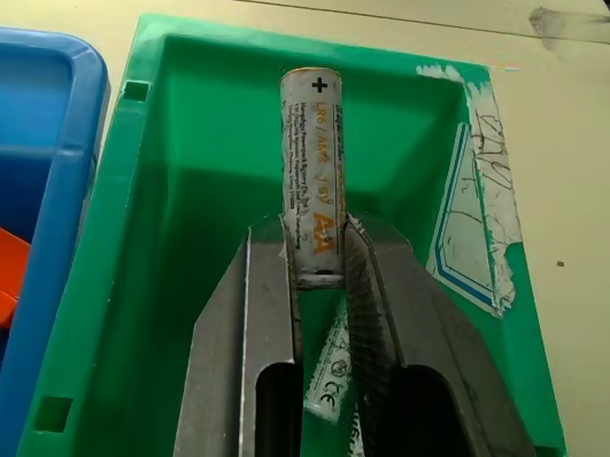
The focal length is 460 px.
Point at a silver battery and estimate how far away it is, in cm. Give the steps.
Location: (311, 194)
Edges: (310, 68), (316, 287)
Apparent span = sqrt((316 - 310)**2 + (287 - 68)**2) = 219 px
Physical span ~ 4.8 cm
Depth = focal length * physical span / apparent span = 460 * 4.8 / 219 = 10.1 cm
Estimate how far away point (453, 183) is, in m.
0.15
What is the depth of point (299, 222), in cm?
9.3
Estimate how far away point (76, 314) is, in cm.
10.6
